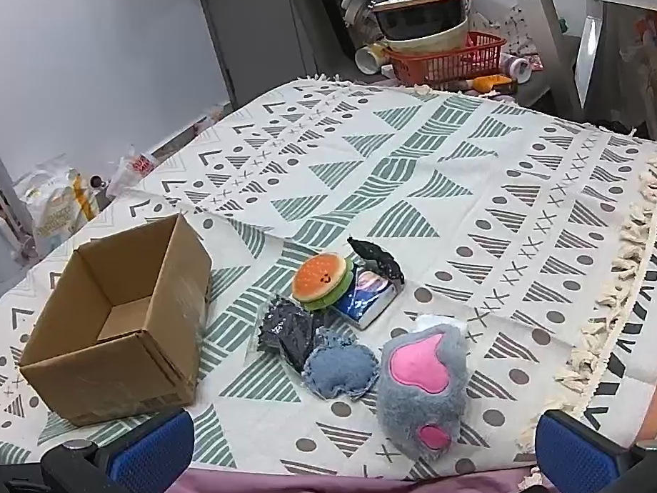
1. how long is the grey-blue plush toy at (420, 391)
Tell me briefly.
In real life, the grey-blue plush toy at (420, 391) is about 0.095 m long.
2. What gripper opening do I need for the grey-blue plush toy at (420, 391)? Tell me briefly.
The grey-blue plush toy at (420, 391) measures 0.063 m across.
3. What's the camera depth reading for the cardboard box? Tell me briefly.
The camera sees the cardboard box at a depth of 0.413 m.
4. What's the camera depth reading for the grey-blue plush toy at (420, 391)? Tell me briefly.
The range from the camera to the grey-blue plush toy at (420, 391) is 0.366 m.
